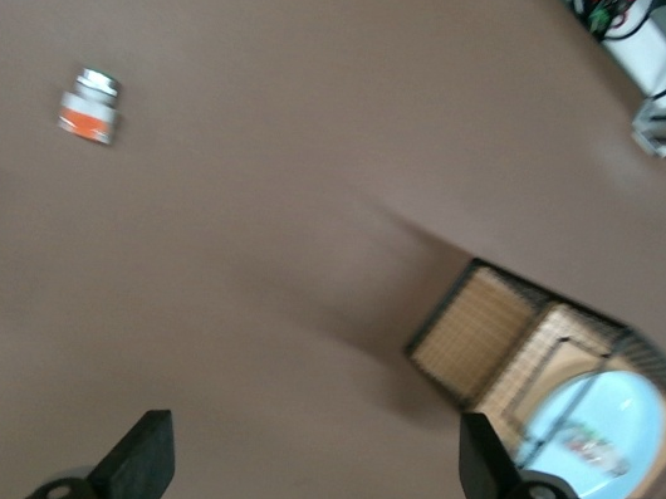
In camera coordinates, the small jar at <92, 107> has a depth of 467mm.
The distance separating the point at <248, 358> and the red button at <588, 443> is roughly 391mm.
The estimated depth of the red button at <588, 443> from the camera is 507mm.
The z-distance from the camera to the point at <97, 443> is 565mm.
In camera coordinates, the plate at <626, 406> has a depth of 524mm.
